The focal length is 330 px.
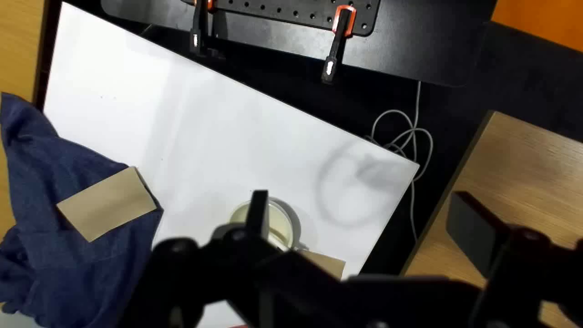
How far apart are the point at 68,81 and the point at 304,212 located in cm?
55.7

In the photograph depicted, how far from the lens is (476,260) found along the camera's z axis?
136 millimetres

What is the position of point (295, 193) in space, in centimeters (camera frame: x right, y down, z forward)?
(0.3, 5.6, 66.8)

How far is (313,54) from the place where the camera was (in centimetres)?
58.1

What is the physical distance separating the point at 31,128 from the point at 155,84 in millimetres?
310

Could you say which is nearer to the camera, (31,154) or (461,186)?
(461,186)

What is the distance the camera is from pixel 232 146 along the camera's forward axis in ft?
2.19

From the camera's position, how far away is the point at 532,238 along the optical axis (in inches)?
4.45

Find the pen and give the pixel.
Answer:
[277,244]

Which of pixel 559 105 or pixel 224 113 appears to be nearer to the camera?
pixel 224 113

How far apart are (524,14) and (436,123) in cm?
45.9

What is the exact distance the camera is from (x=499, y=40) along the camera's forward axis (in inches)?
49.35

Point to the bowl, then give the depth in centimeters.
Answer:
(283, 217), 65.6 centimeters

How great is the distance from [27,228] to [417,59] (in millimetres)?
840

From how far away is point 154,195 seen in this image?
2.388 ft

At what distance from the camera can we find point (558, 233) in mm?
593

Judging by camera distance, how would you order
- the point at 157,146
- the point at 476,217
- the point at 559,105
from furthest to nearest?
the point at 559,105 > the point at 157,146 > the point at 476,217

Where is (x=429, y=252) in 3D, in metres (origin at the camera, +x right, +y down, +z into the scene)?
(0.263, 0.170, 0.652)

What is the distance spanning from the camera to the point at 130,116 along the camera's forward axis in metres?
0.69
